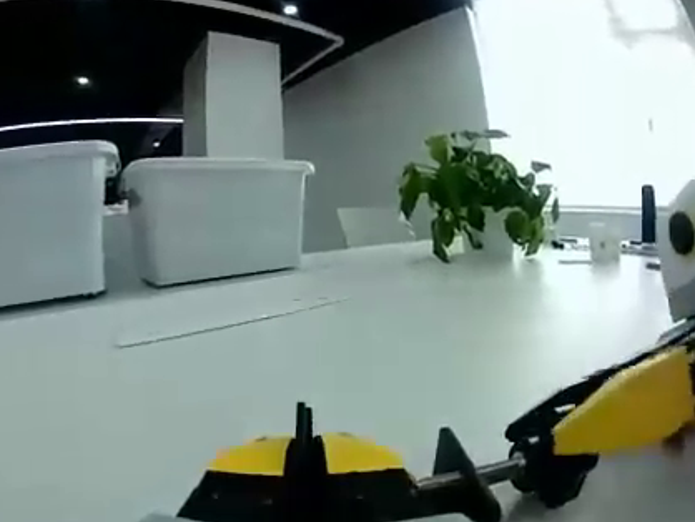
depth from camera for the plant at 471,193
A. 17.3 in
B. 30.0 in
B.
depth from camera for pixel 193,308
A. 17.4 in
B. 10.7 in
A.
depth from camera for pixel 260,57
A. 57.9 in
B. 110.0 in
B.
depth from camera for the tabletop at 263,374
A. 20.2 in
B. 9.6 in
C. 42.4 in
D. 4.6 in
B.
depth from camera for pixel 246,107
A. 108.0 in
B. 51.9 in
A.
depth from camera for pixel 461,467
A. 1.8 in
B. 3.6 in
B.
